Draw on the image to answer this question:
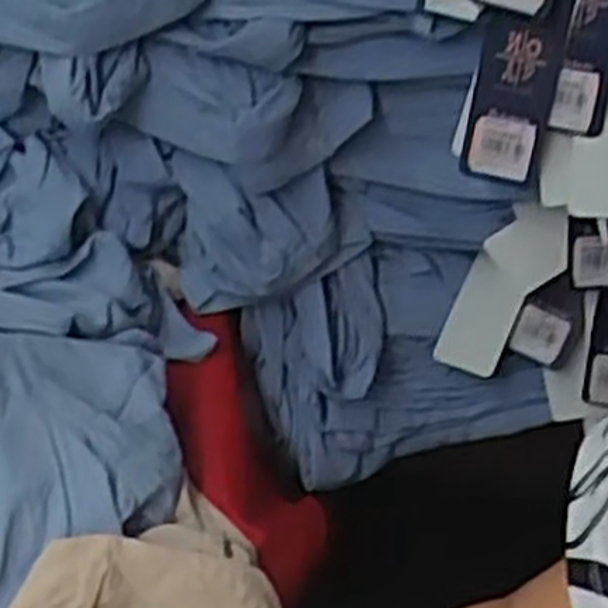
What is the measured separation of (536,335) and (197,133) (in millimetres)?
269

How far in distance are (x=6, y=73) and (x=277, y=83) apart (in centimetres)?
15.5

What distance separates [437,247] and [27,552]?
0.351 m

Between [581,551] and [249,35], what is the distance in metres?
0.357

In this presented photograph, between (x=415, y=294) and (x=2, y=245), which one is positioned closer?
(x=2, y=245)

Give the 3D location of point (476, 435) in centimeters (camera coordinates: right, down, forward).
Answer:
(12.2, 9.3, 77.7)

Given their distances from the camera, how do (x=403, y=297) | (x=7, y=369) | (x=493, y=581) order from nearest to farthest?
(x=7, y=369), (x=403, y=297), (x=493, y=581)

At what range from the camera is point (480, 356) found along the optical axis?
72.1 centimetres

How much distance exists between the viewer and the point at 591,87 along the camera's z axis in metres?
0.585

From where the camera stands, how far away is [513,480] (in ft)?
2.614

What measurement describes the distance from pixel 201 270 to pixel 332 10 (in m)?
0.179

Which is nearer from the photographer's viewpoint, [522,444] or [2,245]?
[2,245]

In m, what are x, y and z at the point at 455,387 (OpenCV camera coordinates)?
(0.105, 0.058, 0.763)

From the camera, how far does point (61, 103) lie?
63.5 centimetres

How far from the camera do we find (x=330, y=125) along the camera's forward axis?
659mm

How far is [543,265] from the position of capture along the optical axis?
26.70 inches

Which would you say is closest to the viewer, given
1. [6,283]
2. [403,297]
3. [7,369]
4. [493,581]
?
[7,369]

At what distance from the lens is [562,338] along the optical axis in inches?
28.74

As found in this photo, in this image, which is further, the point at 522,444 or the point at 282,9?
the point at 522,444

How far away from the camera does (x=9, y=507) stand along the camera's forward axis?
488 mm

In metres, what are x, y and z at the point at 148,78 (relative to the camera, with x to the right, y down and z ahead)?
(-0.087, -0.126, 0.618)

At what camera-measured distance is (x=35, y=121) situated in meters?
0.651
